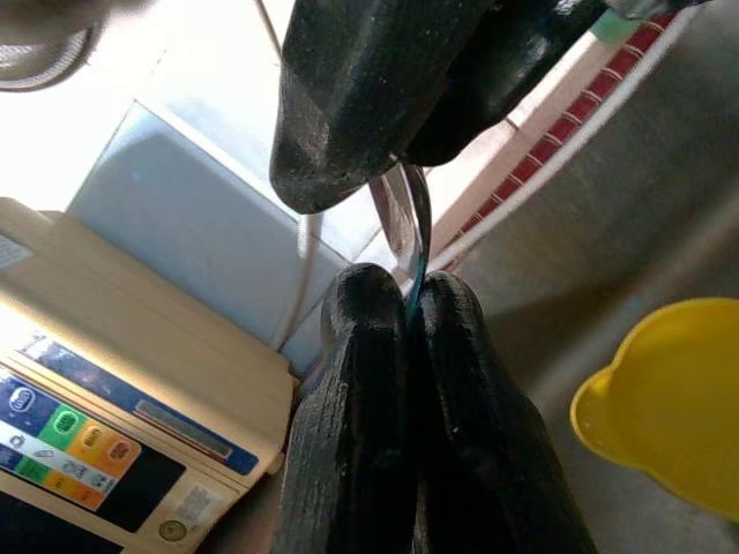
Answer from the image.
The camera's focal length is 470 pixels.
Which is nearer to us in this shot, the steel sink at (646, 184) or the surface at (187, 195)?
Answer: The steel sink at (646, 184) is nearer.
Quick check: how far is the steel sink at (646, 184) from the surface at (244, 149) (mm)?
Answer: Around 327 millimetres, point to point.
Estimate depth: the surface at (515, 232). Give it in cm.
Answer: Approximately 33.9 centimetres.
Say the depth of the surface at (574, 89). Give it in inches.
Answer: It's 14.0 inches away.
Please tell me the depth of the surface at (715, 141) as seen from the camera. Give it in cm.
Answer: The camera is 31.7 centimetres from the surface at (715, 141).
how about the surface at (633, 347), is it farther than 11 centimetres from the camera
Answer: yes
